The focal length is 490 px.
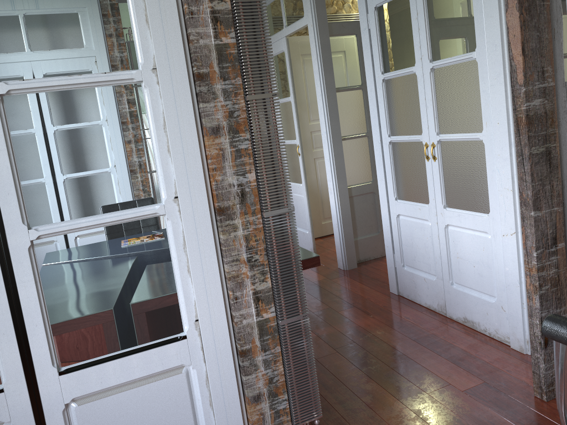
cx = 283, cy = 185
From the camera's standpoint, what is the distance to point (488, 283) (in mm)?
2792

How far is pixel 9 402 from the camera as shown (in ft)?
4.79

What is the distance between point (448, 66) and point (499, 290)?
1285 millimetres

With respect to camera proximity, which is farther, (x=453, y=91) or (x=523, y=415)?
(x=453, y=91)

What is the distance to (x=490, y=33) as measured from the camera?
2442mm

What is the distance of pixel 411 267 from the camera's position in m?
3.47

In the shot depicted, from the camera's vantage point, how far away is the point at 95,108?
1.51 m

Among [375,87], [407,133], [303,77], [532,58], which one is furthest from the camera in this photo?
[303,77]

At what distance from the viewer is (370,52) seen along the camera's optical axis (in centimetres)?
342

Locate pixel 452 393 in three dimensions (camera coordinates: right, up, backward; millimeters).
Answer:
(808, -1000, -2349)

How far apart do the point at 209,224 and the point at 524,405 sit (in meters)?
1.67

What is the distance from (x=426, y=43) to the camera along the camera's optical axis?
2899mm

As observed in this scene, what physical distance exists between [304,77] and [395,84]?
2318 millimetres

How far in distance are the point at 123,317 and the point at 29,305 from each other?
0.28m

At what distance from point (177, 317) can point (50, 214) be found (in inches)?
20.8

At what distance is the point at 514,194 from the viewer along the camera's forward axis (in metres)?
2.49

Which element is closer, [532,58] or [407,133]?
[532,58]

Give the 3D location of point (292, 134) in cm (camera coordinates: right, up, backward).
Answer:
(9, 52, -498)

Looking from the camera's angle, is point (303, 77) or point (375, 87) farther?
point (303, 77)

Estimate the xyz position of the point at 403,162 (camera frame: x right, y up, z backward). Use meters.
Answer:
(0.82, 0.15, -3.33)

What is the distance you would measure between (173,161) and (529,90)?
147cm

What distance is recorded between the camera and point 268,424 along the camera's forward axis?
1.77 metres

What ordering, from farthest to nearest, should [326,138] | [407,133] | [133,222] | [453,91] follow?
[326,138] → [407,133] → [453,91] → [133,222]
